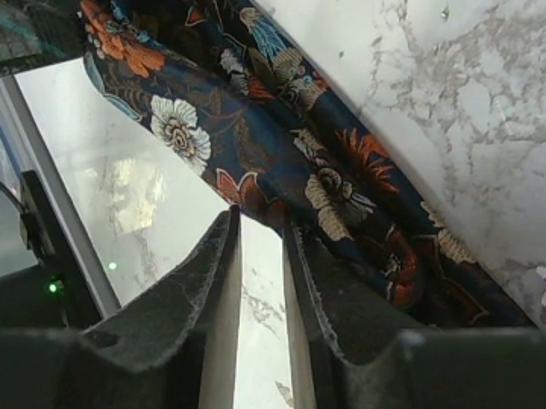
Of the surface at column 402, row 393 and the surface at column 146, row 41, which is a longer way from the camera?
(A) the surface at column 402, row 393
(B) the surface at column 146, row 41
B
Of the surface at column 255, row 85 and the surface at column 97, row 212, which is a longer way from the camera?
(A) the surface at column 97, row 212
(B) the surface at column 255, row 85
A
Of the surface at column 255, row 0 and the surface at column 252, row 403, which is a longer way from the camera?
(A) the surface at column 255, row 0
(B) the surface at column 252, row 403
B
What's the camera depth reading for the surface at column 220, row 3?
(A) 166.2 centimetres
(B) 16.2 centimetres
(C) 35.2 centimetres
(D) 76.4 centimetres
B
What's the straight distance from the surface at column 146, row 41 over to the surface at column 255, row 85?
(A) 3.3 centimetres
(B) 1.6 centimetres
A
